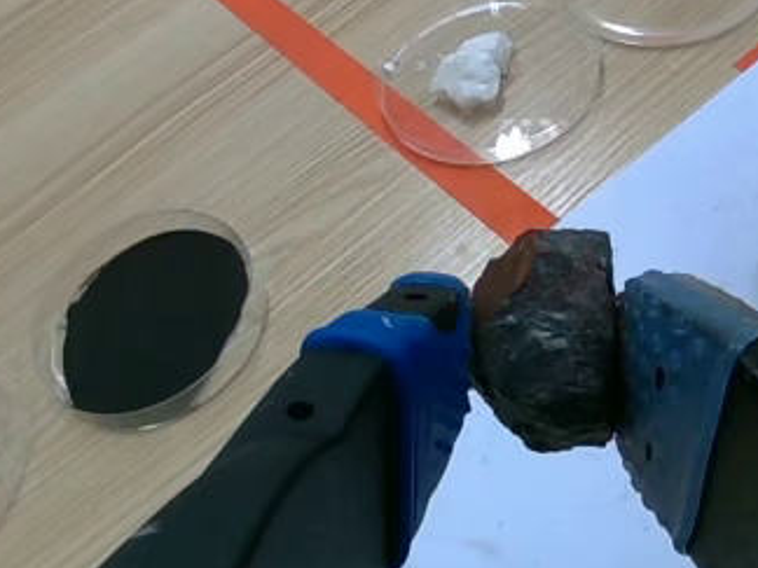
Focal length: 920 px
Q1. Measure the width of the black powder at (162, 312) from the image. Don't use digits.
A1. Three inches

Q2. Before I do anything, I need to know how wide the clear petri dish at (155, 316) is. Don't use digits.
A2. Three inches

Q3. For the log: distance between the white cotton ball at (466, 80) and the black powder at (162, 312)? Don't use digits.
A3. Six inches

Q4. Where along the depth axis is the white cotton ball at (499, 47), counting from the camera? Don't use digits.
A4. Fifteen inches

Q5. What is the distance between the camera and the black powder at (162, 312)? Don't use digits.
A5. Fourteen inches

